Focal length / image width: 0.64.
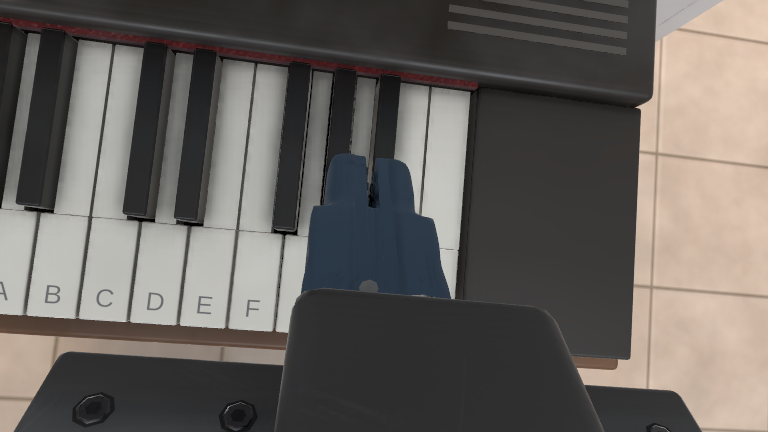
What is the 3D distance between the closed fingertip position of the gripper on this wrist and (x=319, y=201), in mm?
105

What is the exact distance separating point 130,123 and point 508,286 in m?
0.212

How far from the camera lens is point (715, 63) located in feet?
3.791

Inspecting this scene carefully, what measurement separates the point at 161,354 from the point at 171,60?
834mm

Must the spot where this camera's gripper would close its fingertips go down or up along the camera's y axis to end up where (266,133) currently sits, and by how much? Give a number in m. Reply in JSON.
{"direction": "up", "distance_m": 0.036}

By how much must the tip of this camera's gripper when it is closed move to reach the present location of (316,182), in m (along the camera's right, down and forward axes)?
(-0.029, -0.011, 0.101)

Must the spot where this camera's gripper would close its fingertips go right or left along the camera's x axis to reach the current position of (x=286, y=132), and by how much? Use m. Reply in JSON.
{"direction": "left", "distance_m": 0.043}

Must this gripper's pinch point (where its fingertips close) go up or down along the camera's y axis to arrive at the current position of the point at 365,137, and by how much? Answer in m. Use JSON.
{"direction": "up", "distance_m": 0.035}

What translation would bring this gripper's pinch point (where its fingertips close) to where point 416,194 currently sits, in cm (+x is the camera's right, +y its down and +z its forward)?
(2.4, -0.5, 10.8)

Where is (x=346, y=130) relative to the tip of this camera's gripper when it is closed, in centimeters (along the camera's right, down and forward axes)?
(-1.3, -3.7, 9.5)

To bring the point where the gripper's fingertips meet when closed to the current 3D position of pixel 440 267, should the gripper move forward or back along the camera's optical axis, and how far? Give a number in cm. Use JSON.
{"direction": "back", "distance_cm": 4.6}

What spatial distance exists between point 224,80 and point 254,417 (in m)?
0.225

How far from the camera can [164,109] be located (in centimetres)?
24.9

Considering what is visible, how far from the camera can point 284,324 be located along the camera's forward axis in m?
0.252

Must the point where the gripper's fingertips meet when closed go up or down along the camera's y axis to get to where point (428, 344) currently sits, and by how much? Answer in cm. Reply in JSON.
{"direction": "down", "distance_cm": 2.0}

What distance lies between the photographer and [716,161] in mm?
1137

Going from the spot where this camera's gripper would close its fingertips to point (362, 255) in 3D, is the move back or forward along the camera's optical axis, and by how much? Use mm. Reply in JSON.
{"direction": "back", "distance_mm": 47}

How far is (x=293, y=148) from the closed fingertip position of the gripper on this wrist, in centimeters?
10.2

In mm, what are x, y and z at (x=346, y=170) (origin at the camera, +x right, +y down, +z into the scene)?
(-11, -13, 139)

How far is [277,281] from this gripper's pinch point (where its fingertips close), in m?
0.115
